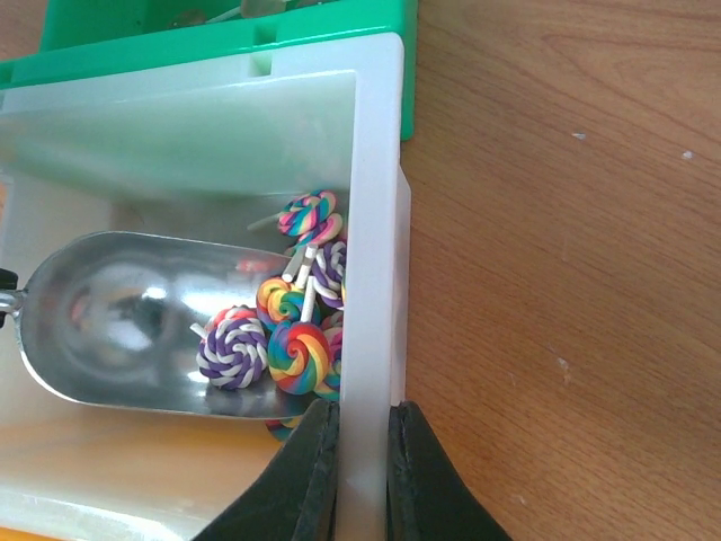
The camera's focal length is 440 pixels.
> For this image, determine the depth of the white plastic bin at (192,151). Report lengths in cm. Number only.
15.1
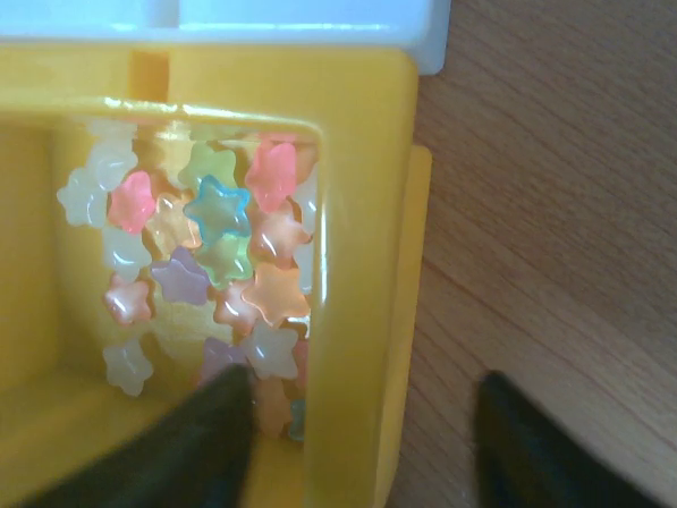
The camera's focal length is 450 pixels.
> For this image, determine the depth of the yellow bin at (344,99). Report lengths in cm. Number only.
5.1
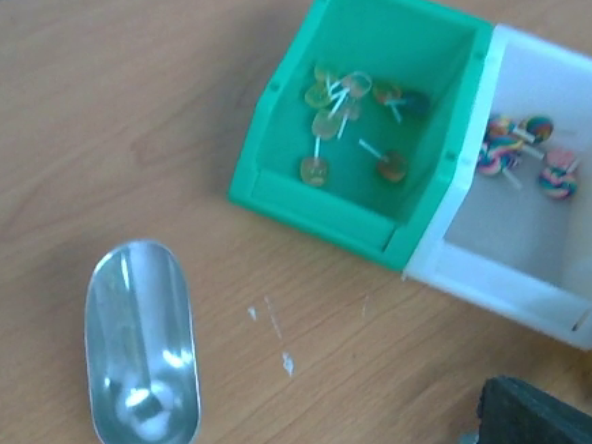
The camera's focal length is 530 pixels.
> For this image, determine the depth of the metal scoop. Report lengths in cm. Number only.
29.7
